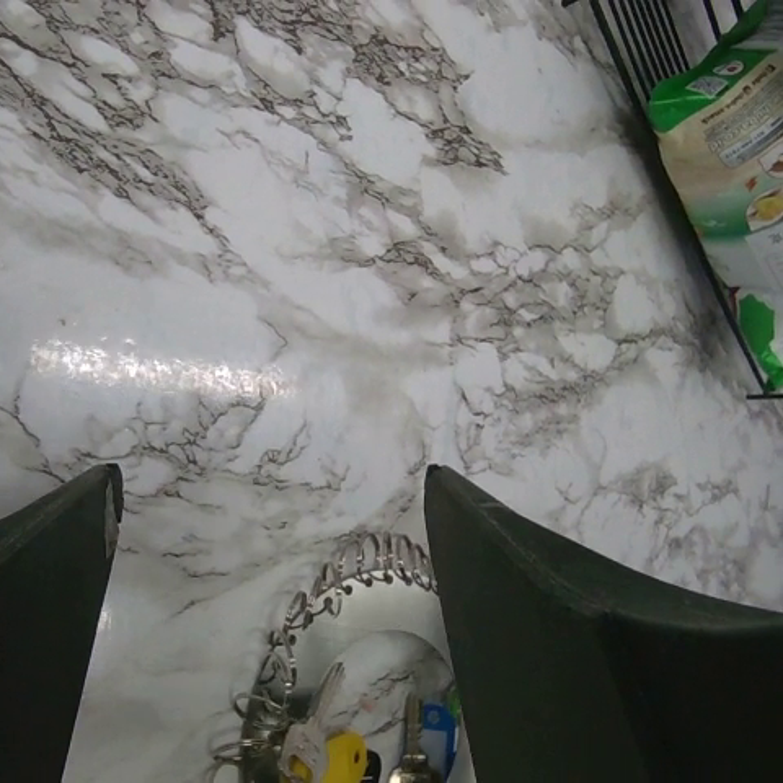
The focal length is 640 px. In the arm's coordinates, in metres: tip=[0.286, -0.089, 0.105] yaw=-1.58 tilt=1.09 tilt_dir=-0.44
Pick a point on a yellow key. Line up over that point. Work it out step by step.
Yellow key: pixel (346, 749)
Spot straight below the gripper: (115, 467)
Gap right in the image ≈ 0.103 m
Gap up in the image ≈ -0.124 m
Image right, in the arm's axes = (cos(yaw), sin(yaw)) = (cos(-1.58), sin(-1.58)) = (-0.009, -1.000)
Image up, in the arm's axes = (-sin(yaw), cos(yaw)) = (1.000, -0.009)
Move = gap right * image right + gap up * image up = 0.103 * (-0.009, -1.000) + (-0.124) * (1.000, -0.009) = (-0.125, -0.102) m
Goal = tip + move = (0.286, -0.089) + (-0.125, -0.102) = (0.161, -0.191) m
Distance to move = sqrt((-0.125)^2 + (-0.102)^2) = 0.161 m
Lined up to begin with (within 0.02 m)? 0.161 >= 0.02, so no
